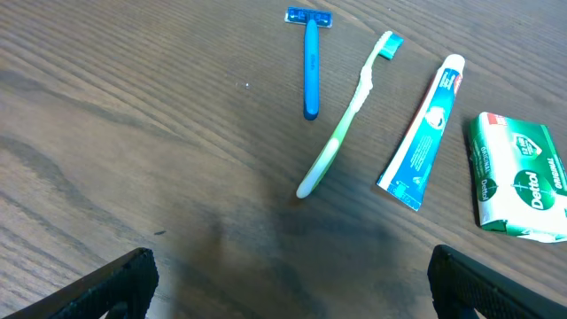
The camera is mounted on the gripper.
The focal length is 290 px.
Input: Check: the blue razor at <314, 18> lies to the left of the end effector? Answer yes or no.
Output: no
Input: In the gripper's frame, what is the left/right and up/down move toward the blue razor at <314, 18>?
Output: 0.026 metres right, then 0.074 metres up
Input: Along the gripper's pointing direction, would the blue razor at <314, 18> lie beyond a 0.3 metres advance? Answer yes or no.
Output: no
